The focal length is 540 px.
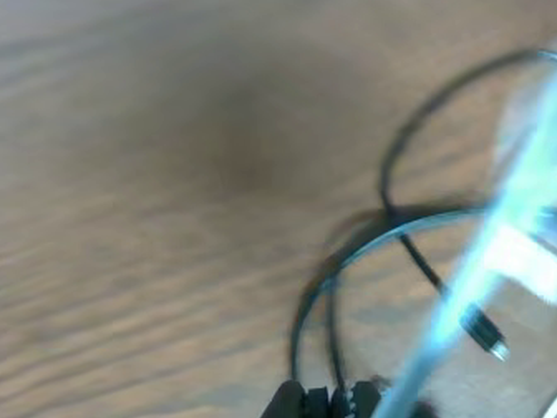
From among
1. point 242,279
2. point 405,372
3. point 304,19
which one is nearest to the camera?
point 405,372

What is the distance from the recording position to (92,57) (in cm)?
30.3

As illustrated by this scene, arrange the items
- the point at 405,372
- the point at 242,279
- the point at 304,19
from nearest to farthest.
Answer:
the point at 405,372, the point at 242,279, the point at 304,19

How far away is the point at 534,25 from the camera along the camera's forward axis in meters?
0.275

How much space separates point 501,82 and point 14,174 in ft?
0.849

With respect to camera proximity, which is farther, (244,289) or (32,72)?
(32,72)

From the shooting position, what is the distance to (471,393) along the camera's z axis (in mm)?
243

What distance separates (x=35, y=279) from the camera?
0.925 ft

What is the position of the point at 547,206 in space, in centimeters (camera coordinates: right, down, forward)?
(13.4, -0.1, 25.5)

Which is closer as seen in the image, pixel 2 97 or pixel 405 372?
pixel 405 372

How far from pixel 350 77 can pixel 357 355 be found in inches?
5.59

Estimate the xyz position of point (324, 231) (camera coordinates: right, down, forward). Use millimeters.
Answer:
(23, 11, 268)

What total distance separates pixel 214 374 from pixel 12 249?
0.402 feet

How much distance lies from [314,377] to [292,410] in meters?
0.183

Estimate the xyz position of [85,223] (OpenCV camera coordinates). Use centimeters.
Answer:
(-9.7, 0.7, 28.4)

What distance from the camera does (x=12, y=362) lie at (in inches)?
10.83

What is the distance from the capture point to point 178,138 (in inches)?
11.30

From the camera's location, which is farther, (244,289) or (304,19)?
(304,19)

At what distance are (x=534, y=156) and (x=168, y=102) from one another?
0.191 meters

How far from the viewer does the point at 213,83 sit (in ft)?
0.954

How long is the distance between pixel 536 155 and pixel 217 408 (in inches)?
7.89

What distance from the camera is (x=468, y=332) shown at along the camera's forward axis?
0.249 metres

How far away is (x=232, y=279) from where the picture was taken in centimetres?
26.9
